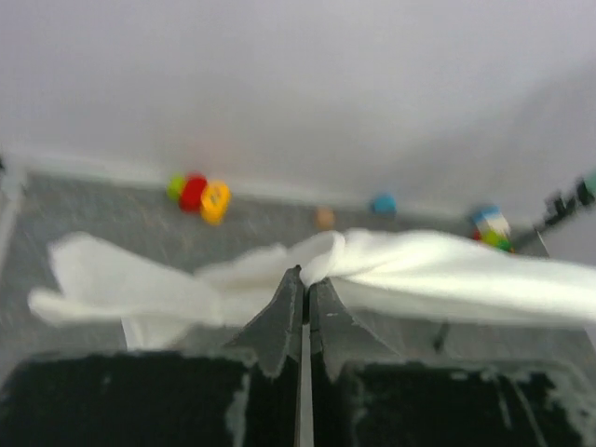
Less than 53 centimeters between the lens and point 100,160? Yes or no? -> No
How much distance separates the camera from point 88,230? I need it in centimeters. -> Point 88,230 sits about 61.9 centimeters away.
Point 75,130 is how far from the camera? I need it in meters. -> Its depth is about 0.625 meters.
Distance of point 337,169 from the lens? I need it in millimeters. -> Approximately 765 millimeters.
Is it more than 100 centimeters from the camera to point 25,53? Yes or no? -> No
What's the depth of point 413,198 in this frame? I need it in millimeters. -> Maybe 868 millimeters.
